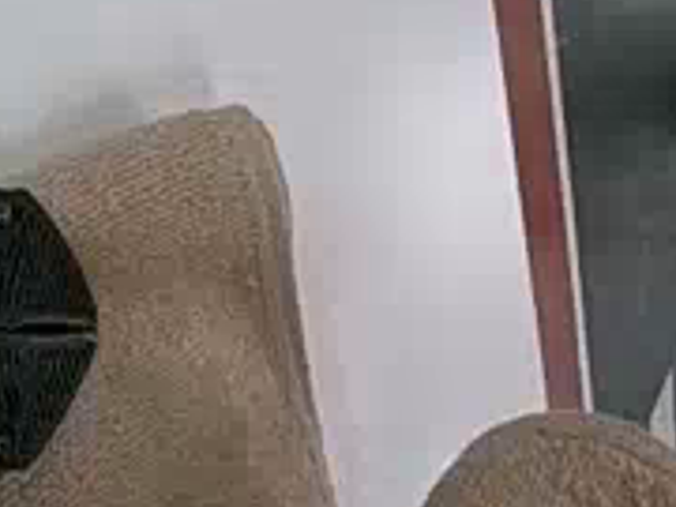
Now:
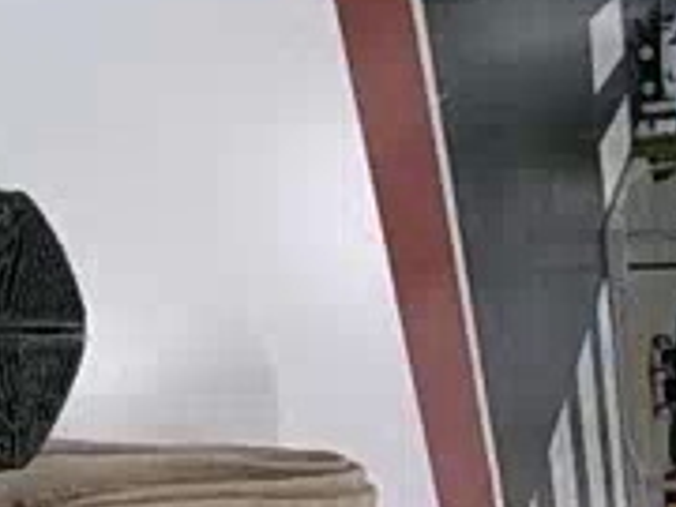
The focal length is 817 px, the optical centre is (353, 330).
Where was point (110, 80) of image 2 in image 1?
out of view
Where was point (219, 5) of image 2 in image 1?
out of view
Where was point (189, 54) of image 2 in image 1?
out of view
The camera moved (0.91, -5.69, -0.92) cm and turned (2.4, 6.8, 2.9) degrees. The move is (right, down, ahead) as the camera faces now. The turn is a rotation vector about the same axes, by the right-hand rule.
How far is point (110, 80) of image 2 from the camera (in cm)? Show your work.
In image 1: out of view, so can't triangulate
Estimated depth ≈ 26.2 cm
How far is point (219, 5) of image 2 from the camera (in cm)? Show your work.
In image 1: out of view, so can't triangulate
Estimated depth ≈ 31.2 cm
